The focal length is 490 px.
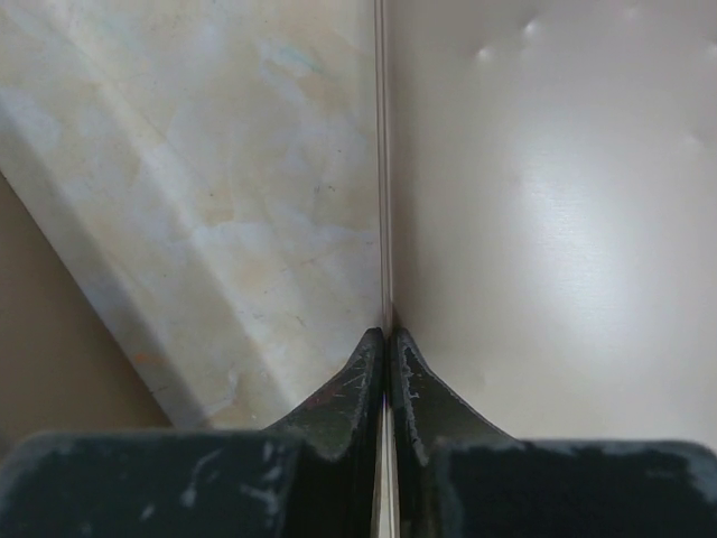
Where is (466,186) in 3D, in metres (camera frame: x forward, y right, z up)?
(0.139, 0.032, 0.024)

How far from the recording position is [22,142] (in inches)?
5.93

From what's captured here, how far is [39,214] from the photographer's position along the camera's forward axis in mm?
155

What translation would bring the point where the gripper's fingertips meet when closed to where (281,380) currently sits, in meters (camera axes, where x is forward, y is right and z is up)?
(0.010, -0.034, -0.014)

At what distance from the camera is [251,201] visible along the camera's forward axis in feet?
0.48

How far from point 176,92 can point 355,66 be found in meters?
0.05

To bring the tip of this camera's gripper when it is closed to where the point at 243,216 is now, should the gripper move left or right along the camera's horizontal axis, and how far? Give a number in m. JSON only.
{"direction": "left", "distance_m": 0.044}

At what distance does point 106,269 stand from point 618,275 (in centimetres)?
15.7

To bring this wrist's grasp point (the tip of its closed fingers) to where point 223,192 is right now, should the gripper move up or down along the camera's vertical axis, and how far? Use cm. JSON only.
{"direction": "up", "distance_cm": 4.4}

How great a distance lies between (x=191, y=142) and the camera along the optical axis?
5.70 inches

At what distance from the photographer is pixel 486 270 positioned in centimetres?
14.4

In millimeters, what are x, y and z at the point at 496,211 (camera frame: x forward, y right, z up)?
(139, 41, 17)

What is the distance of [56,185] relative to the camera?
0.500 ft

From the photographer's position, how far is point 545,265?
5.56 inches

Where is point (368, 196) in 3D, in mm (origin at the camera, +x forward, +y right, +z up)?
(142, 3, 21)

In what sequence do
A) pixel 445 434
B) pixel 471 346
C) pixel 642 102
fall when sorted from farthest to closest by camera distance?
1. pixel 471 346
2. pixel 642 102
3. pixel 445 434

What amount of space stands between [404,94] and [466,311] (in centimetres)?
6.6

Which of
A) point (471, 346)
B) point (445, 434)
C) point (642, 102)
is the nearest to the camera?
point (445, 434)

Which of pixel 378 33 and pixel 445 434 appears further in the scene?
pixel 378 33

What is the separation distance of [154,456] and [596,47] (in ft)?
0.46

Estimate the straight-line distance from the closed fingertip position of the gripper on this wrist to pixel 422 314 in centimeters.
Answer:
1.3

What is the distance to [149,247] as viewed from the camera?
154 mm

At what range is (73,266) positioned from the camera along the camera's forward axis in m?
0.16

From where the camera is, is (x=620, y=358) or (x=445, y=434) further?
(x=620, y=358)

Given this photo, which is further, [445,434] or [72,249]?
[72,249]

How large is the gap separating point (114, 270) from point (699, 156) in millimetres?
177

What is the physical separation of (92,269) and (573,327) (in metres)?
0.15
